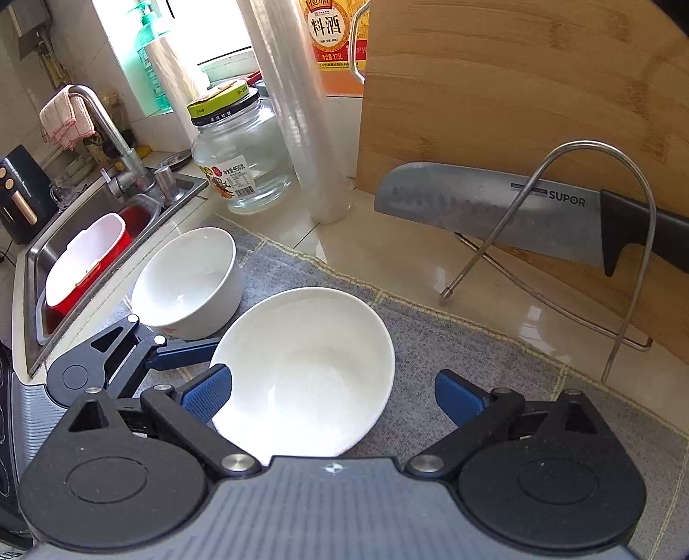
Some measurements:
From the camera's point of view, which is nearer: pixel (138, 112) or pixel (283, 399)?
Answer:
Going with pixel (283, 399).
What's the distance from my viewpoint to pixel (462, 298)?
Answer:
The camera is 23.2 cm from pixel (462, 298).
Tell me the distance between pixel (429, 243) and pixel (192, 64).
Answer:
I get 36.7 cm.
So which is further, pixel (429, 243) or pixel (515, 322)?
Answer:
It would be pixel (429, 243).
How far back from the lens is pixel (99, 87)?
Answer:
Depth: 58.0 cm.
For the log: distance between pixel (283, 399) and pixel (515, 322)?
Answer:
That's roughly 17.5 cm.
